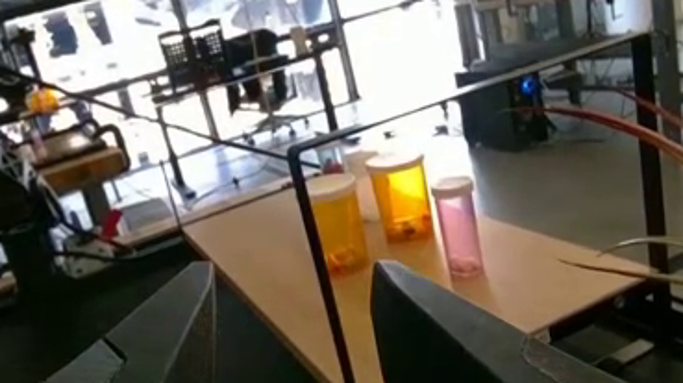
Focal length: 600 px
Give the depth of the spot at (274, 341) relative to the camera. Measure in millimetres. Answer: About 494 mm.
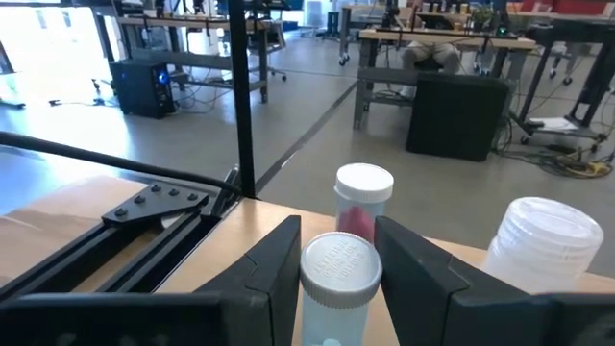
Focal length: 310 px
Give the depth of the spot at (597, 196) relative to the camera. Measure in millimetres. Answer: About 1928 mm.
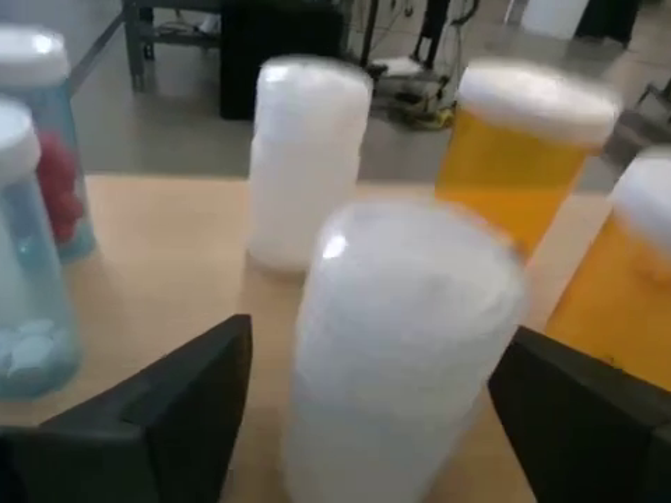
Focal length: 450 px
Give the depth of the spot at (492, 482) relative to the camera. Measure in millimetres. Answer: About 110 mm.
